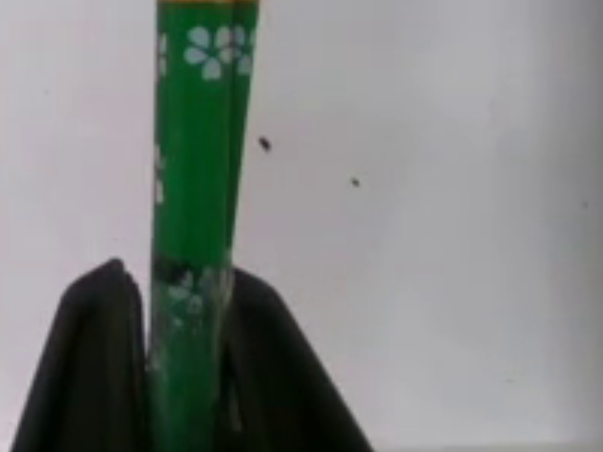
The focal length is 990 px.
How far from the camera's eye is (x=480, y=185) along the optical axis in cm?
28.6

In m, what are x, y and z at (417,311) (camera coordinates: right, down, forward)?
(0.031, 0.024, 0.287)

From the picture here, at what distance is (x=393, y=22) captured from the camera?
289 millimetres

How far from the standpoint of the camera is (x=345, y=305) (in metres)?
0.286

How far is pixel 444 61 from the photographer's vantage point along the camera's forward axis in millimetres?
288

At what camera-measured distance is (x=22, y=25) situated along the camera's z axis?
307 millimetres

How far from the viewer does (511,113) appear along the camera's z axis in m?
0.288

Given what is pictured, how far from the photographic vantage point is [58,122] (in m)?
0.305

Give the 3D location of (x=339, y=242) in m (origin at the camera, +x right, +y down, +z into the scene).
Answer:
(0.009, 0.005, 0.286)

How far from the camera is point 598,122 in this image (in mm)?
289

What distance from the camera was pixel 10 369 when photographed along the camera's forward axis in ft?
0.969
